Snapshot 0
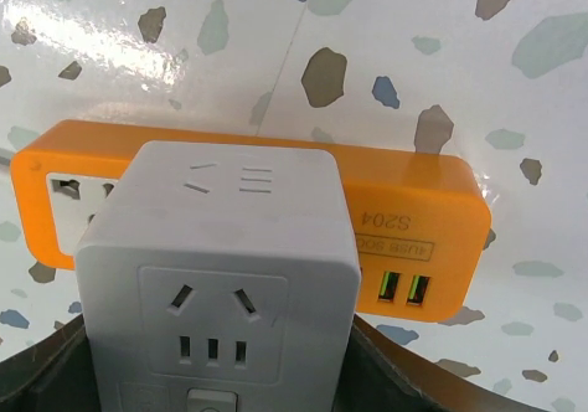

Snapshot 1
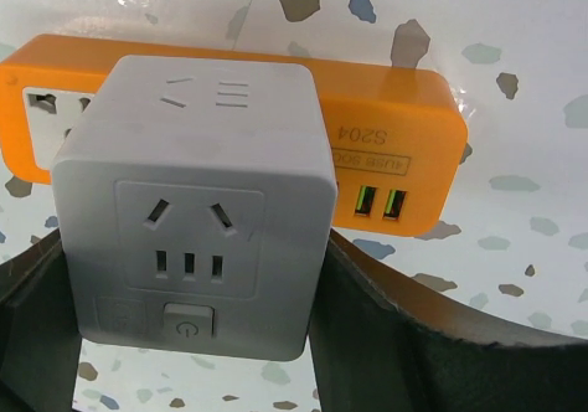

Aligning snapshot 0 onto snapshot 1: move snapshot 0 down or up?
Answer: up
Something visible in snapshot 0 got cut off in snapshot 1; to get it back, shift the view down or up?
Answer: up
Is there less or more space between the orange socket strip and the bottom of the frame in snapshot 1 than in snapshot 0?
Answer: more
